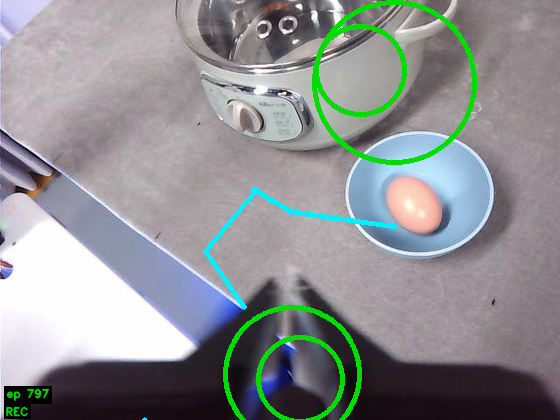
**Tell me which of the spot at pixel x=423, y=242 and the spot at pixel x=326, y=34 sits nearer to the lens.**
The spot at pixel x=423, y=242, by the look of it.

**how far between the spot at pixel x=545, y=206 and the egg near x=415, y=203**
About 12.0 centimeters, straight-line.

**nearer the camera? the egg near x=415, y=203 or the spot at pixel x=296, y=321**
Should be the spot at pixel x=296, y=321.

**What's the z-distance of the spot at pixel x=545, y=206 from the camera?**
36.1 centimeters, roughly.

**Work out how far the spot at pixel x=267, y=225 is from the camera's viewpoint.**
I'd say 42.2 centimeters.

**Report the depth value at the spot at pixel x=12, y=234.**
Depth: 50.9 centimeters.

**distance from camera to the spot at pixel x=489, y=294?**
Roughly 33.9 centimeters.

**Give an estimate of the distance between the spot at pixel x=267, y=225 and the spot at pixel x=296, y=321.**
Around 31.5 centimeters, point to point.

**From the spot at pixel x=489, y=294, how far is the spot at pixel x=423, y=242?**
About 6.8 centimeters apart.

